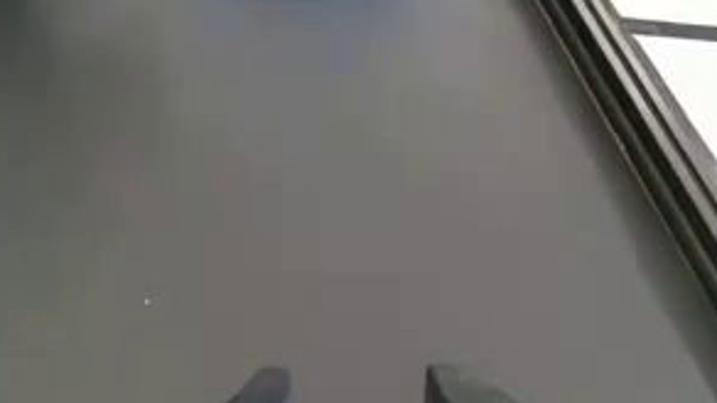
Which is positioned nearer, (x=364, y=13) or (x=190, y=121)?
(x=190, y=121)

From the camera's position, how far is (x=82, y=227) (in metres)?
0.283

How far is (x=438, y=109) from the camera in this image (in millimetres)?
392

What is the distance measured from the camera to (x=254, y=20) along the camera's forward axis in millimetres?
391

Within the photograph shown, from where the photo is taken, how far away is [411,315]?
307 mm

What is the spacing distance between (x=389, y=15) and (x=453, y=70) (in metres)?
0.046

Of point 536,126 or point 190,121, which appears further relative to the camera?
point 536,126

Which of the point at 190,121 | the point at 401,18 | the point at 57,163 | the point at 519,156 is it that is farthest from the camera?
the point at 401,18

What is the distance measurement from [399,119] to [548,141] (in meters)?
0.078

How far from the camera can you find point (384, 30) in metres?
0.420

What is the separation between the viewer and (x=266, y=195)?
32.2 cm

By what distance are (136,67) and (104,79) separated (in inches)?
0.65

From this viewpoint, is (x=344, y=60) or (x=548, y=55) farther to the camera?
(x=548, y=55)

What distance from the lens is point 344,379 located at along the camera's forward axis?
27.8cm

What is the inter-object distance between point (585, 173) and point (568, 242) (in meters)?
0.049

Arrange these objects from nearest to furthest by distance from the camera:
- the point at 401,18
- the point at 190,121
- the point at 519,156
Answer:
the point at 190,121
the point at 519,156
the point at 401,18

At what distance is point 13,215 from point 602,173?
0.271m

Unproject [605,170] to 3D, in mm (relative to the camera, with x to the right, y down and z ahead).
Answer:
(118, -14, 402)

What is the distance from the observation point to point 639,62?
0.440 meters

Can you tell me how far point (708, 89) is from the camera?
6.838ft

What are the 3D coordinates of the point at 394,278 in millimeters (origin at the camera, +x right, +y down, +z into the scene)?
(13, 31, 316)

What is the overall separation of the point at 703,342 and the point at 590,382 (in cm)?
6.5

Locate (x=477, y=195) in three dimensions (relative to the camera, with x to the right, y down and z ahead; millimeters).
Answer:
(51, -2, 361)
